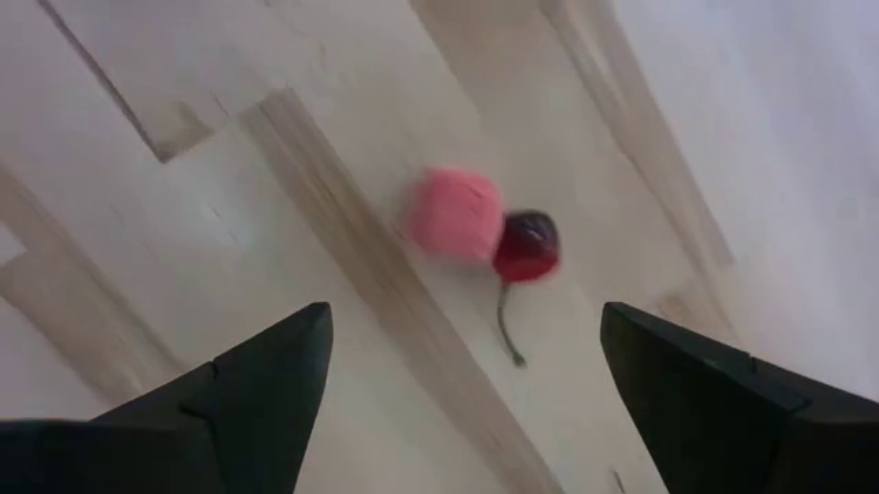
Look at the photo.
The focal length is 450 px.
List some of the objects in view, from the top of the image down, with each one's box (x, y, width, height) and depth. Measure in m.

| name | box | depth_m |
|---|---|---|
| pink cube | [408, 169, 96, 93] | 0.123 |
| red cherry | [493, 210, 67, 74] | 0.129 |

